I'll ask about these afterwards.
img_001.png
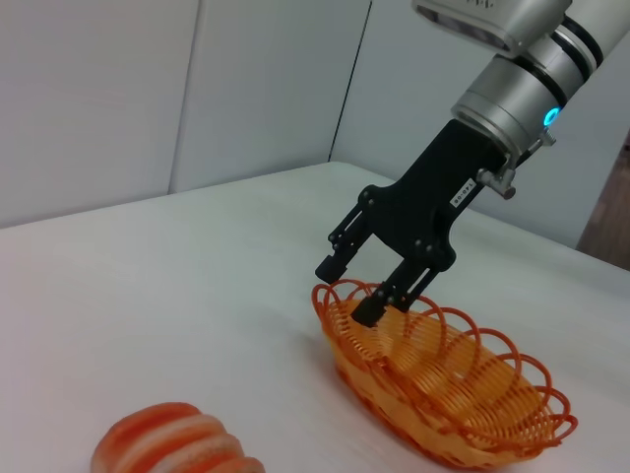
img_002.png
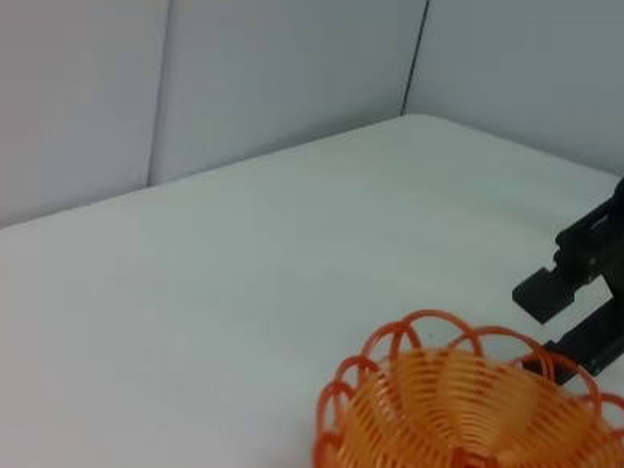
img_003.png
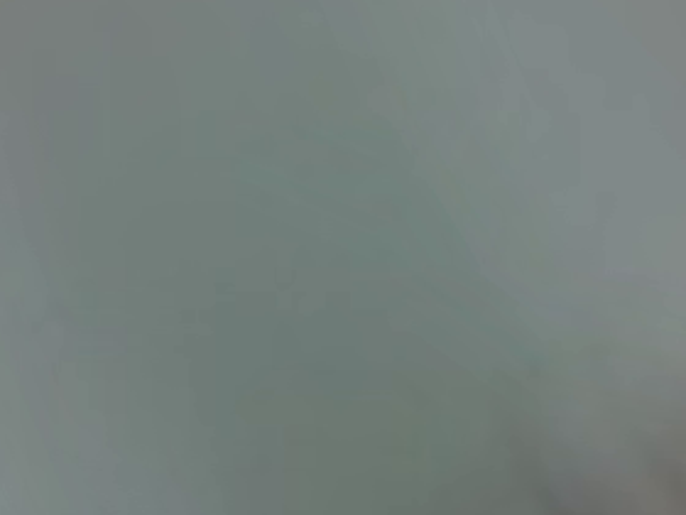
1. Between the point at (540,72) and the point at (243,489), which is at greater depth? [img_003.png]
The point at (540,72).
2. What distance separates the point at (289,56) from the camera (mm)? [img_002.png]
About 722 mm.
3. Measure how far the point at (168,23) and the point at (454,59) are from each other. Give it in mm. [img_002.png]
About 394 mm.
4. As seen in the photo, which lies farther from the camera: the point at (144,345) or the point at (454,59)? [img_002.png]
The point at (454,59).
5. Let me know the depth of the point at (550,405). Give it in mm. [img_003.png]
About 286 mm.
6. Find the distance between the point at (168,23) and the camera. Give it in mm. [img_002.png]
About 586 mm.
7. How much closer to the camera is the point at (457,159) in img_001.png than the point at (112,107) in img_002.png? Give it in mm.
216 mm.
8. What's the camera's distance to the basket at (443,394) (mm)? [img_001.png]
About 393 mm.
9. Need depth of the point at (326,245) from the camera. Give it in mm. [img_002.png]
About 592 mm.
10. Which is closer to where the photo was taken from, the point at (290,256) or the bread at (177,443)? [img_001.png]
The bread at (177,443).
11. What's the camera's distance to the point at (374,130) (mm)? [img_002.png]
About 851 mm.
